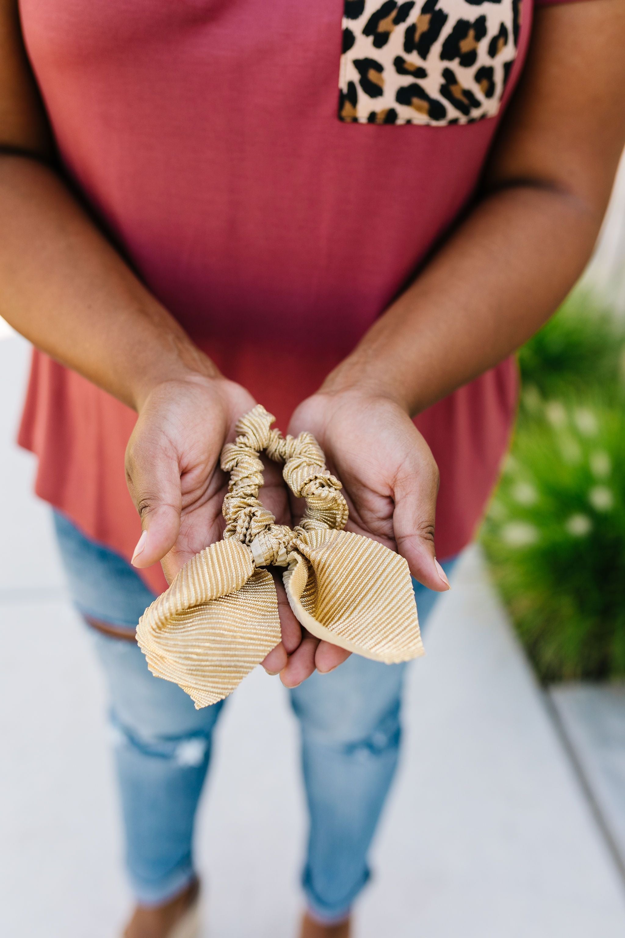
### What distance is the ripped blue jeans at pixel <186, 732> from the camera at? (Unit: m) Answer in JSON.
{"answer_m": 1.624}

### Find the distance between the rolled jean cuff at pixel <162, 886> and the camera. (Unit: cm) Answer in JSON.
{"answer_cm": 179.3}

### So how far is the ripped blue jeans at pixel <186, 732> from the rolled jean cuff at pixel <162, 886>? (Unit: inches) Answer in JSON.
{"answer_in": 13.1}

